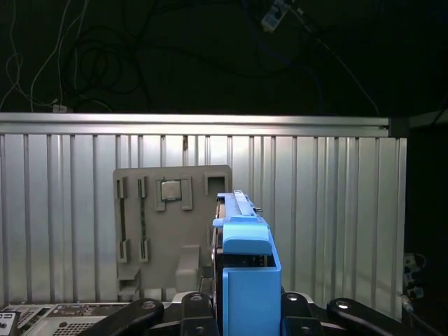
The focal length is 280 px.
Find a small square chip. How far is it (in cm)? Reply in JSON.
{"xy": [170, 191], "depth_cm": 48.3}
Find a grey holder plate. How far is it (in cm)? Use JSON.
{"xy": [172, 232], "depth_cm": 49.4}
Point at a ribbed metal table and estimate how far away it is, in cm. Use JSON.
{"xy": [335, 211], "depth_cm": 51.9}
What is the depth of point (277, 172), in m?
0.511
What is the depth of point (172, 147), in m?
0.498
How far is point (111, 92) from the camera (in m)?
1.316
